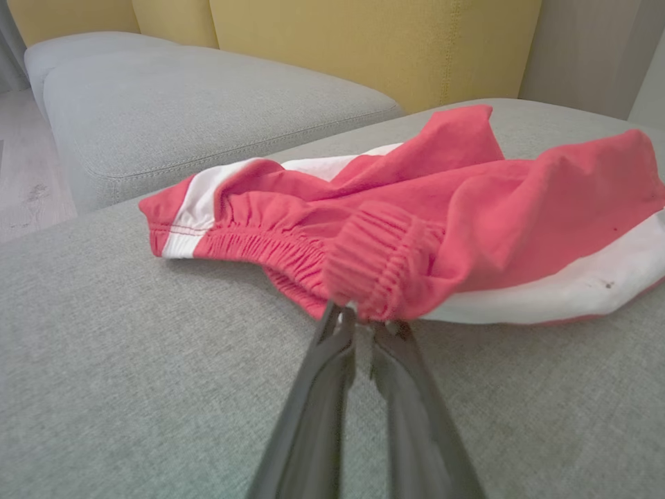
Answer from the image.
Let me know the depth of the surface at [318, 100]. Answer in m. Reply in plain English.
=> Looks like 0.597 m.
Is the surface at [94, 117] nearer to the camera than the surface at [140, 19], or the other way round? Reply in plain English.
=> It's the surface at [94, 117].
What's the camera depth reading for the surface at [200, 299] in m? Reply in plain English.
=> Its depth is about 0.174 m.
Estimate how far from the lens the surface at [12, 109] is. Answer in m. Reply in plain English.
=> 2.107 m or so.
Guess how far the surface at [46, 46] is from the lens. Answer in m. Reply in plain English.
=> The depth is 1.619 m.
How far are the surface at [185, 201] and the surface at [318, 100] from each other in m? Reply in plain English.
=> Looks like 0.462 m.
